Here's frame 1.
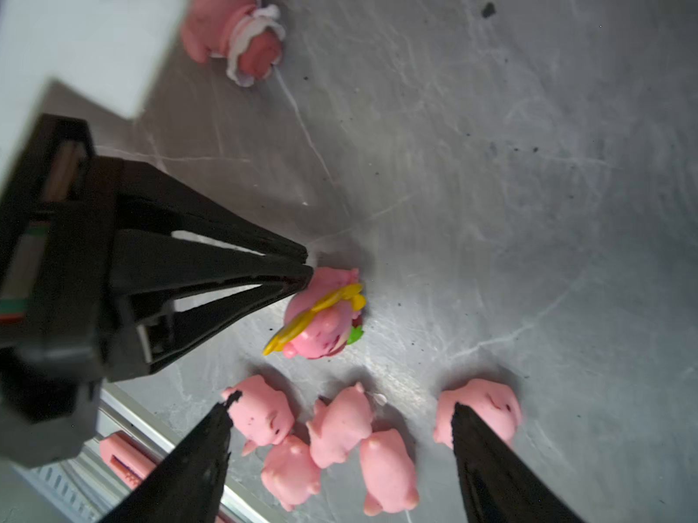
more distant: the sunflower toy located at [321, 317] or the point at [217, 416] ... the sunflower toy located at [321, 317]
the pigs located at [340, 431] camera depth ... 6.8in
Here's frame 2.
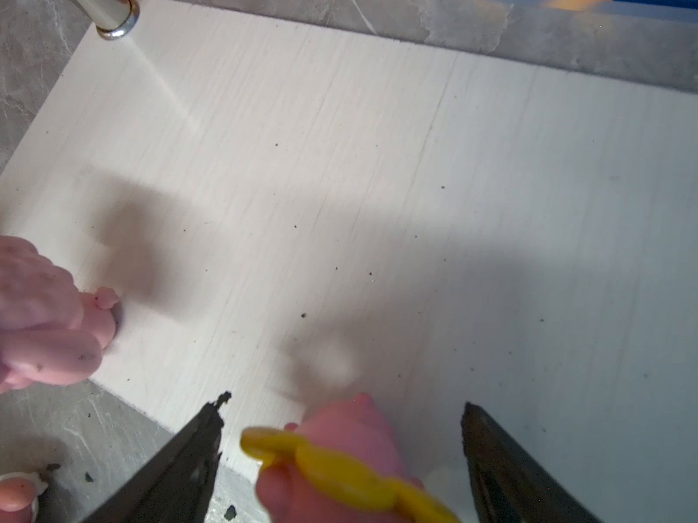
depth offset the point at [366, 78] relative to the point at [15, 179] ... -0.9in
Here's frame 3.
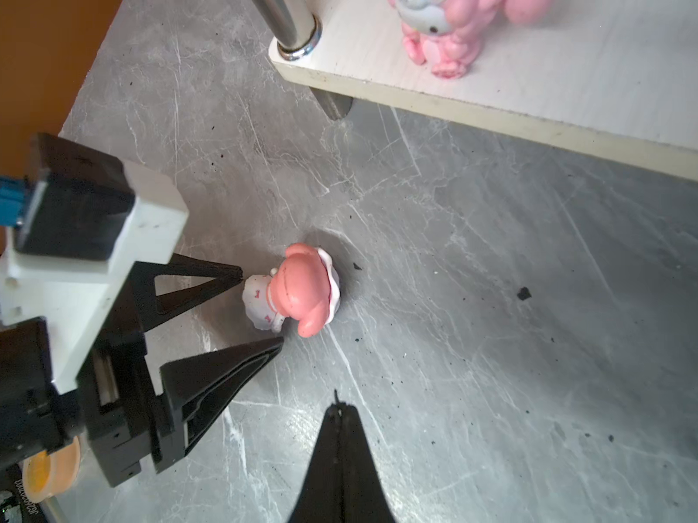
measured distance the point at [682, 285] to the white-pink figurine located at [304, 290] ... 7.6in
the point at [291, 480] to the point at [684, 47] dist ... 11.1in
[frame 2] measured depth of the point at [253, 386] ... 4.8in
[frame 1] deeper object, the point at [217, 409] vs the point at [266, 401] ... the point at [266, 401]
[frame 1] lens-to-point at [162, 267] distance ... 3.6in
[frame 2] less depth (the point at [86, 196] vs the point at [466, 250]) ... the point at [466, 250]
